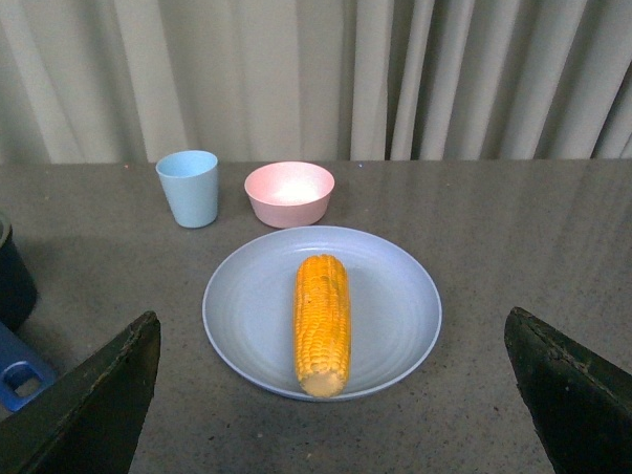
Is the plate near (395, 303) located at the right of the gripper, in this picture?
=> yes
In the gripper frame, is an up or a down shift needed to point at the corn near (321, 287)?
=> In the tool frame, pointing straight at the corn near (321, 287) requires the gripper to move down.
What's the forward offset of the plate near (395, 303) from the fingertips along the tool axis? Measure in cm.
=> 25 cm more.
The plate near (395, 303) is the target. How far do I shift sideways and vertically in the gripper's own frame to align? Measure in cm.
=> Shift 9 cm to the right and 21 cm down.
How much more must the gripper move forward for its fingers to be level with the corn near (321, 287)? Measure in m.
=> Roughly 0.22 m.
